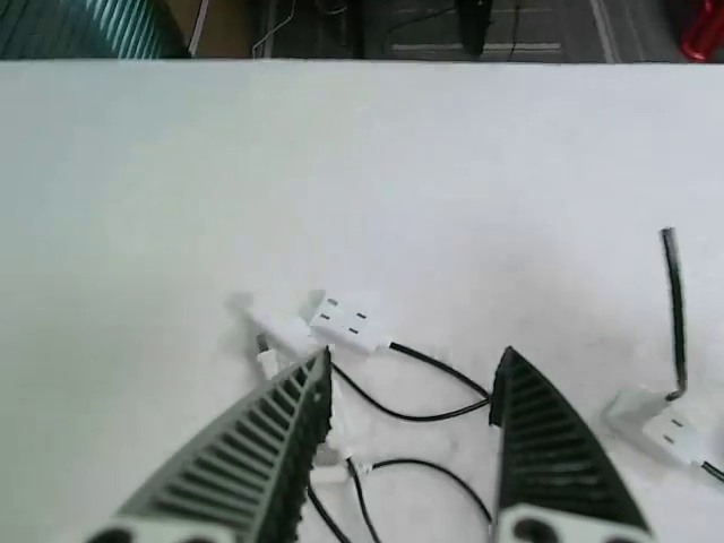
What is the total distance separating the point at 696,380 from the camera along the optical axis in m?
0.322

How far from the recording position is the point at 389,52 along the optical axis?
1.383m

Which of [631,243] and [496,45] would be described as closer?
[631,243]

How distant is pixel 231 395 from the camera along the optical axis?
32.5 cm

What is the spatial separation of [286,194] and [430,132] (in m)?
0.117

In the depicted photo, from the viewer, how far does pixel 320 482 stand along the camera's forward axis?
0.305 meters

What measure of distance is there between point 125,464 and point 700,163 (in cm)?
44.0

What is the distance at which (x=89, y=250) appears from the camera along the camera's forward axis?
0.359 meters

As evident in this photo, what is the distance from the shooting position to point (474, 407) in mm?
317

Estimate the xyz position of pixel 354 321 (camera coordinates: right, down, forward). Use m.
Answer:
(0.002, 0.036, 0.323)

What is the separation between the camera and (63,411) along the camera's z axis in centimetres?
32.6

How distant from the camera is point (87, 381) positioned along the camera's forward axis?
0.331 metres

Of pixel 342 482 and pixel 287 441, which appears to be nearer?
pixel 287 441

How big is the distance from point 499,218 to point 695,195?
0.139 m

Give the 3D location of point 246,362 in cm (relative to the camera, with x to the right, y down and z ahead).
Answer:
(-6.8, 6.3, 33.2)

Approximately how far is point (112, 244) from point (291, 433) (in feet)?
1.012

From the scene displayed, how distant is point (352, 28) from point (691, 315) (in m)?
1.290

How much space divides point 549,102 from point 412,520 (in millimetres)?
308

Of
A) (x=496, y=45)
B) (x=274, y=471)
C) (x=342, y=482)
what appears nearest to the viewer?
(x=274, y=471)

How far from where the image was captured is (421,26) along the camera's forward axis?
1.409 m

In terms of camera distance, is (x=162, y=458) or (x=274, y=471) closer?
(x=274, y=471)

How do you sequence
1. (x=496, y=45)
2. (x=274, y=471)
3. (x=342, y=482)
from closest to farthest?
(x=274, y=471) → (x=342, y=482) → (x=496, y=45)

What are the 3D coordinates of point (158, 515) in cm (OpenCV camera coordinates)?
(-2.9, 3.8, 7.9)
